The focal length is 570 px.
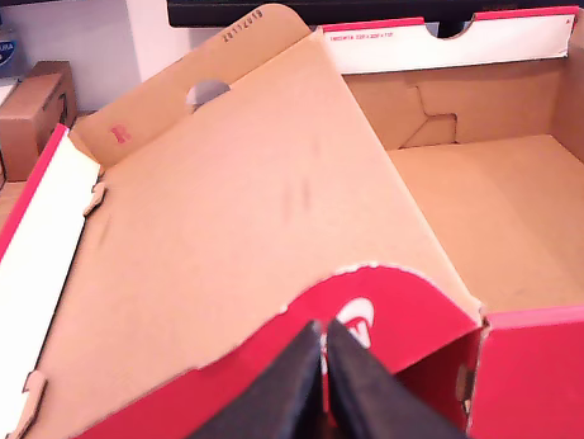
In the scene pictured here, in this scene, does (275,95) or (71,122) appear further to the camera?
(71,122)

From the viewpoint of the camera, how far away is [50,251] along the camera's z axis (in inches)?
13.05

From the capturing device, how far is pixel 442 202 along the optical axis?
42.4 cm

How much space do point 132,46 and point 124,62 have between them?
19 mm

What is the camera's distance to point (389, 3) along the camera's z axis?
1.552 ft

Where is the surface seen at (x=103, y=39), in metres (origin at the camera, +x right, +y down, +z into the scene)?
(-0.185, -0.177, 0.571)

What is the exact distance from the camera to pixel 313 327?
12.5cm

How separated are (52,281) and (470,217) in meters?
0.28

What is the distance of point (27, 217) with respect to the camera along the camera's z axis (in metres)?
0.33

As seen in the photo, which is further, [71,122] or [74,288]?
[71,122]

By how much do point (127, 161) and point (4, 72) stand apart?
0.20 meters

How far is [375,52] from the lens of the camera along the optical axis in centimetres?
44.6

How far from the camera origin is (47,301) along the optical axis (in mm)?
307

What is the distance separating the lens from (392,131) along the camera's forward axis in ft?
1.59

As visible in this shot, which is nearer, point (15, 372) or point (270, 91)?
point (15, 372)

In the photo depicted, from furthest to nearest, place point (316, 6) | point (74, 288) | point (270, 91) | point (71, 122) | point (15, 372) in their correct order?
point (71, 122) > point (316, 6) > point (270, 91) > point (74, 288) > point (15, 372)

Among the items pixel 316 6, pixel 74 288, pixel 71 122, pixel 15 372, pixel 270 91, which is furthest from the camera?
pixel 71 122

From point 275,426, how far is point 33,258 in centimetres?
26.6

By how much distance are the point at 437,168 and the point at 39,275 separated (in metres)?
0.31

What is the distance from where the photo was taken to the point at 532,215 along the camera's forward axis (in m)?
0.41

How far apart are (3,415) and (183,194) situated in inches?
5.98

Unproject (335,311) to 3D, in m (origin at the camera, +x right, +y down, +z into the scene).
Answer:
(0.012, 0.027, 0.165)

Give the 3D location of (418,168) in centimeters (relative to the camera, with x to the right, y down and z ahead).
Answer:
(10.5, -4.2, 46.9)
